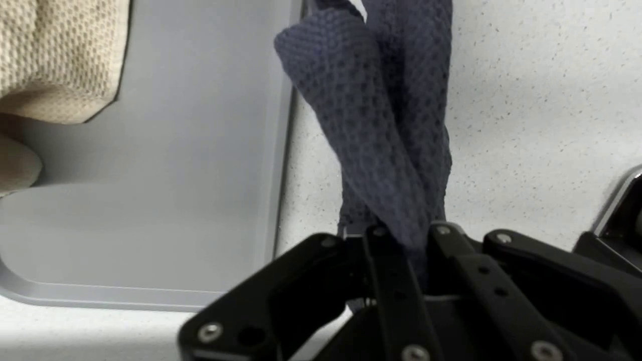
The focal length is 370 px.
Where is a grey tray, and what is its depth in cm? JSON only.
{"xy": [139, 231], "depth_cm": 38.4}
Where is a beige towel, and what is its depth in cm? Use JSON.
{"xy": [63, 35], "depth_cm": 26.8}
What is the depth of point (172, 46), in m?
0.296
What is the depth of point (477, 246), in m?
0.125
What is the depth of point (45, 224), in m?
0.371
